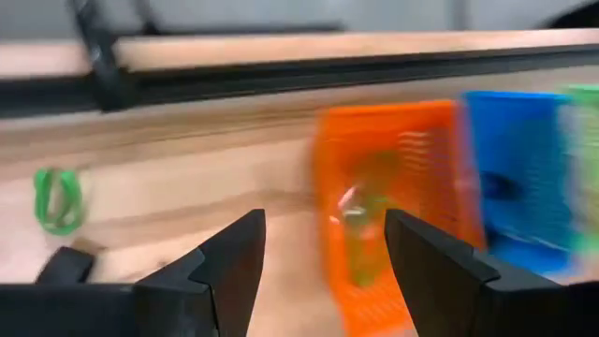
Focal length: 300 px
Pixel [476, 276] and pixel [30, 74]: how much farther off is the second one? Give it in millimetres. Reply in plain English. Answer: Looks like 121 millimeters.
Pixel [242, 318] and pixel [76, 241]: how much farther off is the second one? Give it in millimetres. Reply in plain English. Answer: Looks like 122 millimeters.
Pixel [60, 259] and pixel [509, 81]: how much farther off is the second one? Give it in millimetres. Reply in plain English. Answer: Looks like 146 millimeters.
Camera-to-pixel [224, 134] range? Give it in millimetres. Reply in plain English. Answer: Close to 234 millimeters.
how far between pixel [509, 81] and pixel [30, 74]
Give it in millimetres. Reply in plain English. Answer: roughly 423 millimeters
Taking depth into account, what's the distance between pixel [242, 318] and pixel [60, 259]? Give it in millimetres. Reply in plain English. Answer: It's about 171 millimeters.
